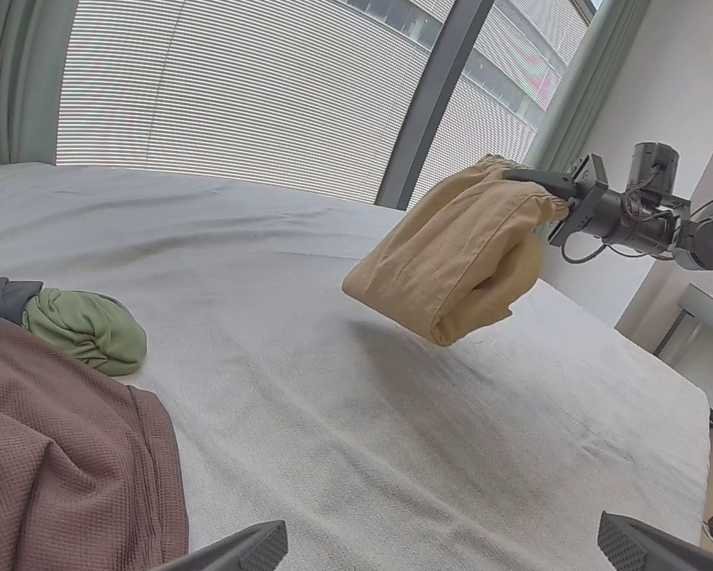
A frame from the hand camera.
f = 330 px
Which sits further from the lens, point 355,557 or point 230,351?
(A) point 230,351
(B) point 355,557
Answer:
A
Is distance camera to point 332,533 smaller than 300 millimetres?
(A) Yes
(B) No
Answer:
A
how far away is point 457,119 from the camera in this shot
(A) 776 millimetres
(B) 1525 millimetres
Answer:
B
What's the z-distance of point 255,332 from the camera?
(A) 155 millimetres
(B) 98 millimetres
(C) 247 millimetres
(D) 391 millimetres
Answer:
D
Quick one: depth of point 260,176?
(A) 1885 millimetres
(B) 936 millimetres
(C) 659 millimetres
(D) 1328 millimetres
Answer:
D
